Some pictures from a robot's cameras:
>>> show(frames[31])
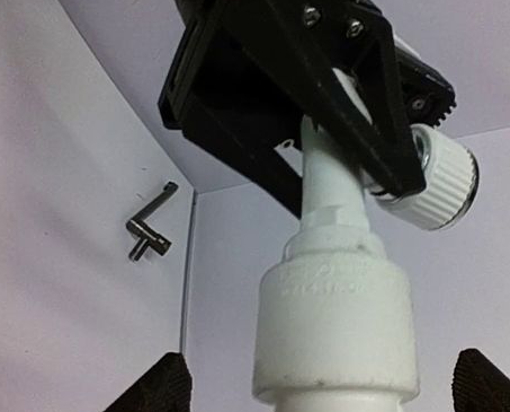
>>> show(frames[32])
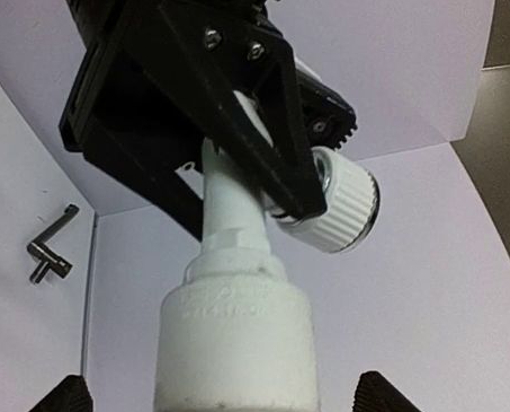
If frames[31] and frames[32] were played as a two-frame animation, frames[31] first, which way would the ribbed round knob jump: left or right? Left.
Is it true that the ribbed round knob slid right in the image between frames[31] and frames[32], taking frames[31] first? No.
